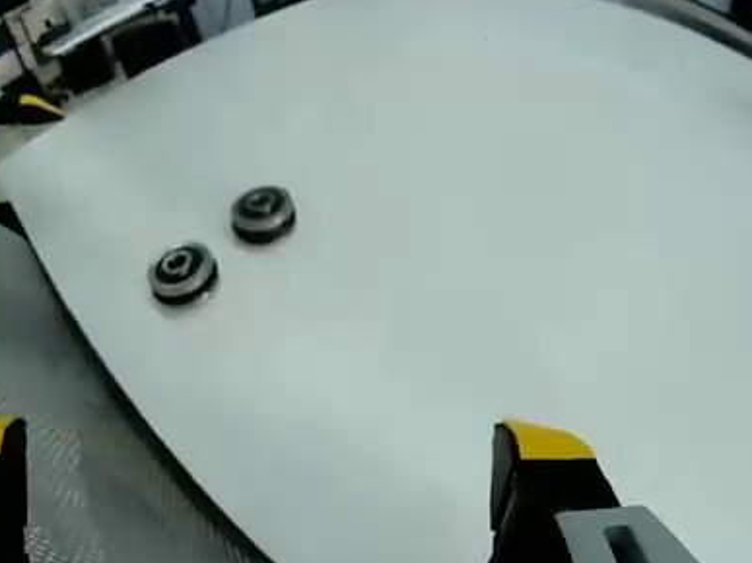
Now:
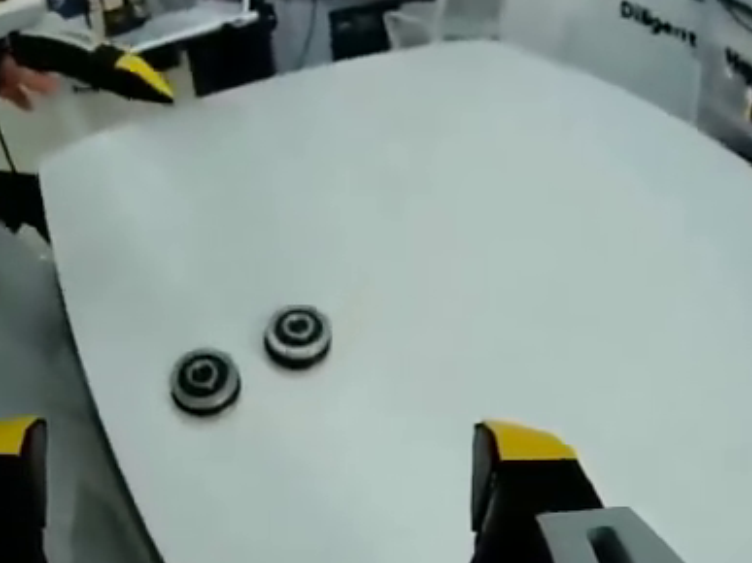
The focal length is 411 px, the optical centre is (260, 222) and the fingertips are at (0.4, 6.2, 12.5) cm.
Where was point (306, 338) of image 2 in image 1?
[269, 211]
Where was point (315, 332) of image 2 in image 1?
[277, 204]
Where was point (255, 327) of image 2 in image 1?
[221, 220]
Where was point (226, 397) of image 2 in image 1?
[203, 279]
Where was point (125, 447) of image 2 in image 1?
[111, 352]
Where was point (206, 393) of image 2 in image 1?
[183, 278]
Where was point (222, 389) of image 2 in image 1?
[198, 272]
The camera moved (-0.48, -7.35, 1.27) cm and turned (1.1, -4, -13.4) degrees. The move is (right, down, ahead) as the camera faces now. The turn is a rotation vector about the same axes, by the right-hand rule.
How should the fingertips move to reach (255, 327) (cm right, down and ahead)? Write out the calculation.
Match in image 1: (221, 220)
Lens distortion: small
Without the rotation = (221, 220) rotated by (-1.1, 4, 13.4) degrees = (250, 222)
Parallax in y = 222 − 327 = -105 px
Pixels from centre = 222 − 222 = 0 px
Depth = (focal length × move down − pixels from centre × move ahead) / parallax = (411 × (-7.35) − 0 × 1.27) / (-105) = (-3020.85 − 0) / (-105) = -3020.85 / (-105) = 28.8 cm
Right of the camera ≈ -0.4 cm
Down from the camera ≈ 7.5 cm
Offset = (right, down, depth) − fingertips = (-0.4, 7.5, 28.8) − (0.4, 6.2, 12.5) = (-0.8, 1.3, 16.3) cm
Between the fingers? no
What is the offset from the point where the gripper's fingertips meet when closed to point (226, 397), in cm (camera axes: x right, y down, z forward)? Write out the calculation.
Match in image 1: (203, 279)
Lens distortion: too large to triangulate
Depth by eye ≈ 22.4 cm
Right of the camera ≈ -2.0 cm
Down from the camera ≈ 10.2 cm
Offset = (right, down, depth) − fingertips = (-2.0, 10.2, 22.4) − (0.4, 6.2, 12.5) = (-2.4, 4.0, 9.9) cm
Between the fingers? no
